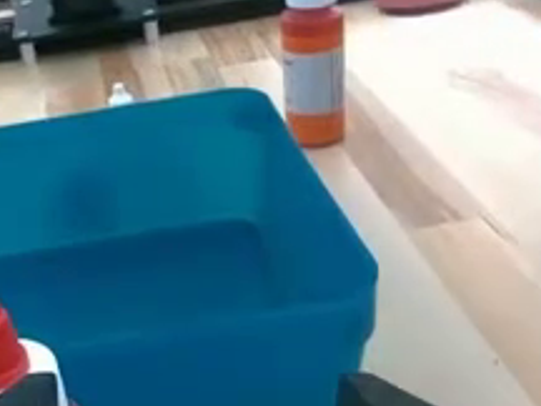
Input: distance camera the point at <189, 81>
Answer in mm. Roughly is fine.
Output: 625 mm
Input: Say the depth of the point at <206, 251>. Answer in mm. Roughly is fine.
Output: 401 mm
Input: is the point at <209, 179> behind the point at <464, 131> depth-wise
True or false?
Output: false
